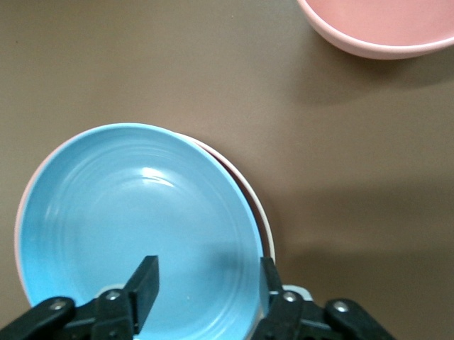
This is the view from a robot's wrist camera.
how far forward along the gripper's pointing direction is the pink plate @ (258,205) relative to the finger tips 4.5 cm
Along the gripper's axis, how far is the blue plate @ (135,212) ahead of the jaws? 6.7 cm
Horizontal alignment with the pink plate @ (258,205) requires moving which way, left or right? right
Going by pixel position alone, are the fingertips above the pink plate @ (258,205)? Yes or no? no
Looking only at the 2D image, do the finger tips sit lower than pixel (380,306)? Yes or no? no
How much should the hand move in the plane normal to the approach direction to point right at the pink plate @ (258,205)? right: 3.3 cm; up: 2.9 cm
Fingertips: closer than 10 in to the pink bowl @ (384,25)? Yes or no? yes
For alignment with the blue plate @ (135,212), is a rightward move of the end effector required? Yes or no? no
